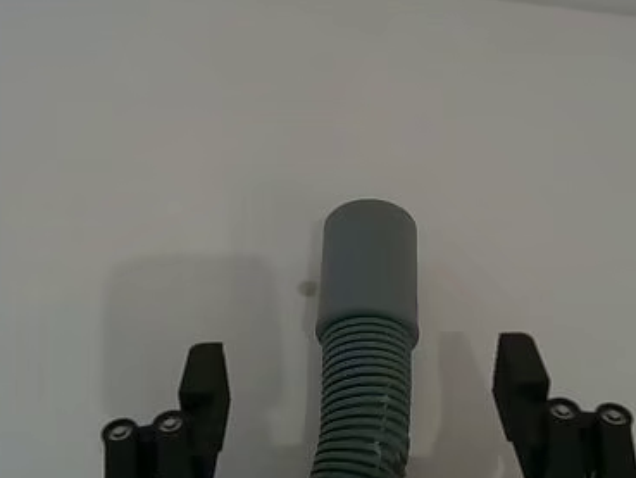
Q: So how far is the surface at (342, 180) from the surface at (214, 56) (mm)? Digits only.
A: 77
Q: How far away does the surface at (250, 308) sit from the point where this was shot (mm)? Digits only.
A: 203
Q: What is the true 3D distance from the surface at (250, 308) to the surface at (80, 351) (mm)? Digits only.
A: 51
Q: Which one's nearer, the surface at (80, 351) or the surface at (178, 92)?
A: surface at (80, 351)
